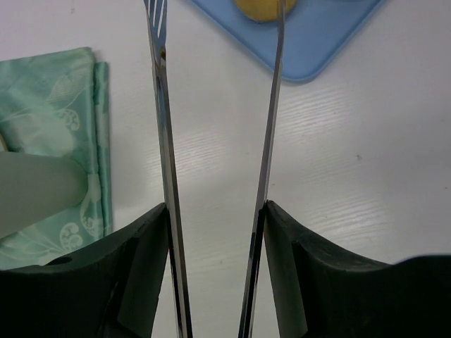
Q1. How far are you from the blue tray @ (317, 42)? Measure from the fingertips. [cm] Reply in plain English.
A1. The gap from the gripper tips to the blue tray @ (317, 42) is around 22.4 centimeters.

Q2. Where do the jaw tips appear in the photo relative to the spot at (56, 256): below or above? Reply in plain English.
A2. The jaw tips appear above the spot at (56, 256) in the photo.

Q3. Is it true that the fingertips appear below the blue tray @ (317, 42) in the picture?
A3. Yes.

